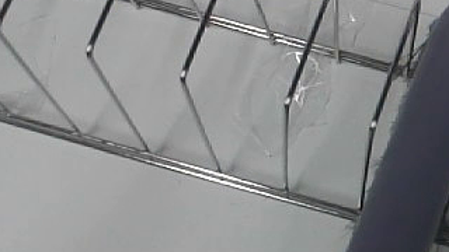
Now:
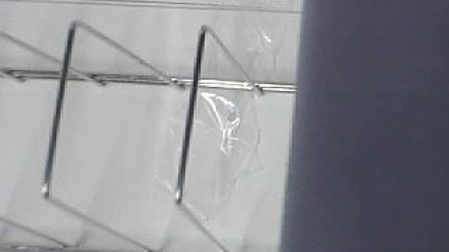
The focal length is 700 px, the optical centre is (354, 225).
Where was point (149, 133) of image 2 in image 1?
[237, 74]
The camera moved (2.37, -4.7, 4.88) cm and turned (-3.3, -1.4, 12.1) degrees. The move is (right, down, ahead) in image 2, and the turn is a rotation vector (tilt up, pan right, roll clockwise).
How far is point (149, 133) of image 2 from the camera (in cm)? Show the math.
Same point in image 1: (237, 74)
Lens distortion: small
With the camera's turn undone = (237, 74) rotated by (3.3, 1.4, -12.1) degrees = (219, 59)
Disparity in y = 59 - 133 = -74 px
Pixels from centre = 59 - 225 = -166 px
Depth = (focal length * move down - pixels from centre * move ahead) / disparity = (700 * (-4.7) - (-166) * 4.88) / (-74) = (-3290 - (-810.08)) / (-74) = -2479.92 / (-74) = 33.5 cm
